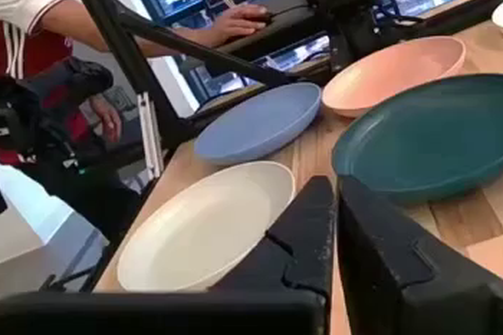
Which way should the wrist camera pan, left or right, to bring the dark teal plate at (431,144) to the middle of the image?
Right

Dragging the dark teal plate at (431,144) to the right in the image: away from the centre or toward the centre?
Away from the centre

